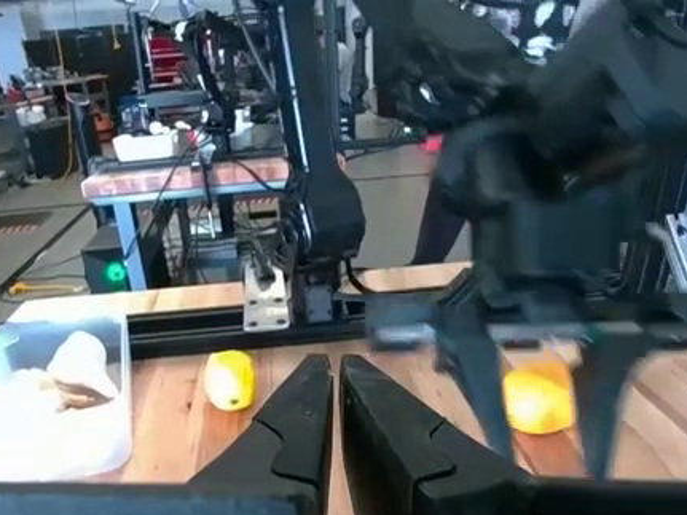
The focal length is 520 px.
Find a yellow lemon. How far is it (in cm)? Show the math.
Location: (230, 375)
Opposite edges: (229, 351), (229, 410)
Size in the image = 410 - 351 = 59 px
Physical size: about 5.2 cm
Depth = focal length * physical size / size in the image = 520 * 5.2 / 59 = 45.8 cm
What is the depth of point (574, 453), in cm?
38.7
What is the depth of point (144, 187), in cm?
154.3
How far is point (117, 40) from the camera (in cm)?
488.8
